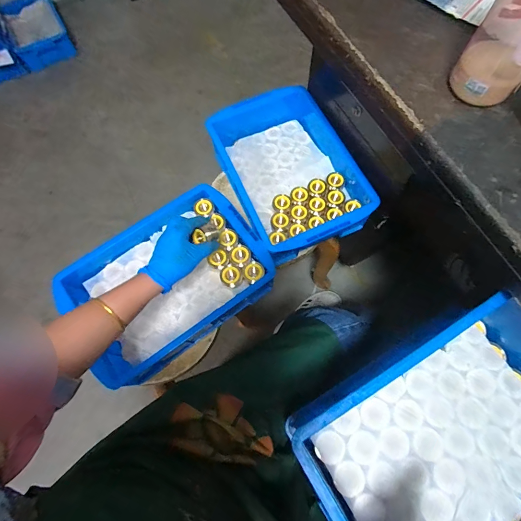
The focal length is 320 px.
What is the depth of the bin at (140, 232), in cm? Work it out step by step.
Opposite edges: (91, 371), (269, 253)
Actual size ≈ 41.1 cm
Size in the image = √((269 − 91)² + (371 − 253)²) = 214 px
Depth = focal length × actual size ÷ size in the image = 320 × 41.1 ÷ 214 = 61.5 cm
